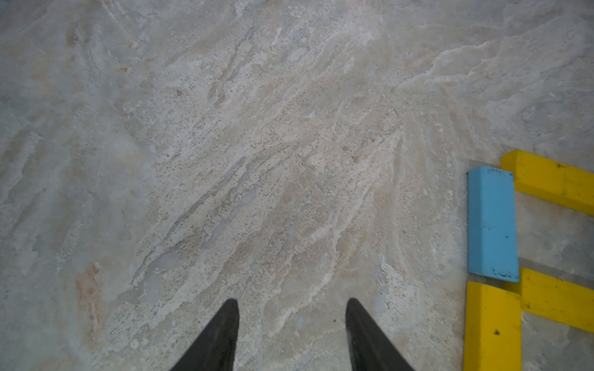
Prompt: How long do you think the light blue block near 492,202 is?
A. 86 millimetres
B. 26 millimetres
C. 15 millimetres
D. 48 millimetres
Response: A.

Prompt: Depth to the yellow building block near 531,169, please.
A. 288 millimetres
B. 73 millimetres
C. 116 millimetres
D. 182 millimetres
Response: D.

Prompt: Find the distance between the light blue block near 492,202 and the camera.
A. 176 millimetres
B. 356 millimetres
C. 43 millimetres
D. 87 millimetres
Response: A.

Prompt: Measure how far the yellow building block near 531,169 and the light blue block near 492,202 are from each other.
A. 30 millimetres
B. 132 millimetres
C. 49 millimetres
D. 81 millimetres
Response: C.

